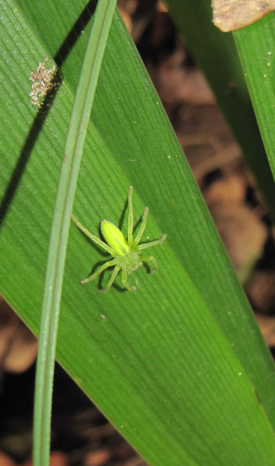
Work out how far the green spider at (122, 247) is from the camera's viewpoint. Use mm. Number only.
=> 86
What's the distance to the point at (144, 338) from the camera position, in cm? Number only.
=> 8.5
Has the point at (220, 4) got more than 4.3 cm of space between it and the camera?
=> yes
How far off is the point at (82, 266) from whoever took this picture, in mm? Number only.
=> 81
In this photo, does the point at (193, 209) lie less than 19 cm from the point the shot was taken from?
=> yes
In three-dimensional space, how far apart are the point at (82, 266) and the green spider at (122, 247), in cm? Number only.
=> 0.9
